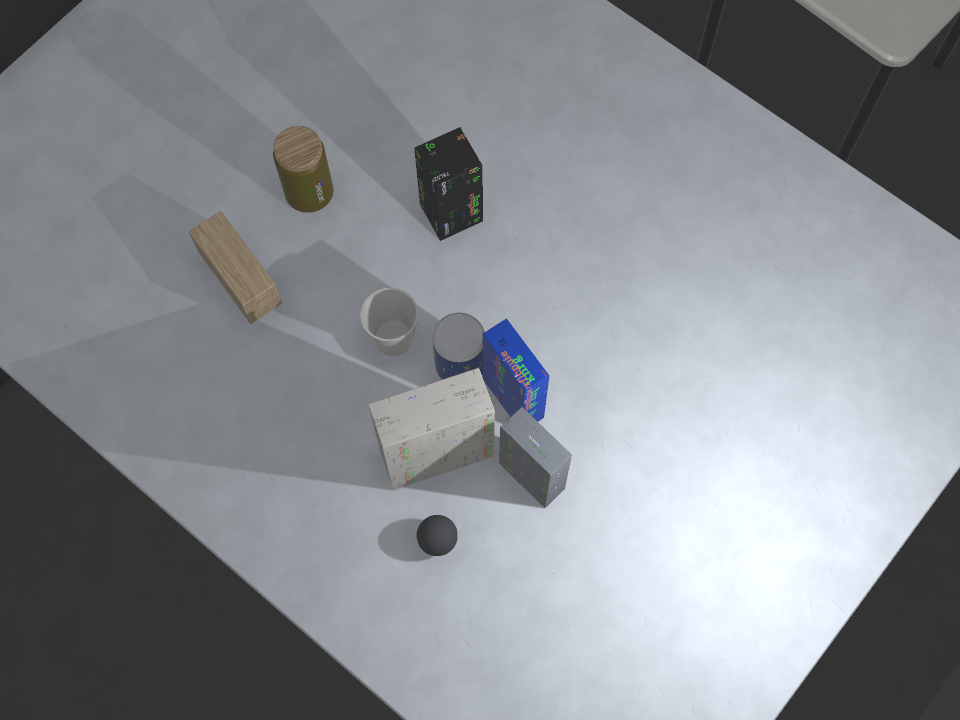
**Question:** Checking: how far is the box near x=434, y=428 from my camera right now? Report lengths in cm. Answer in JSON.
**Answer:** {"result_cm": 170}

**Question:** Estimate depth: the cup near x=390, y=320. Report lengths in cm. Answer in JSON.
**Answer:** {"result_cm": 197}

**Question:** Depth of the ball near x=437, y=535 from the viewer? Report lengths in cm. Answer in JSON.
**Answer:** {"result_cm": 181}

**Question:** If I'm looking through this camera, how far away is the can near x=457, y=345? Report lengths in cm. Answer in JSON.
**Answer:** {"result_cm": 185}

**Question:** distance camera pixel x=465, y=167
Report lengths in cm. Answer in JSON.
**Answer:** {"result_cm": 187}

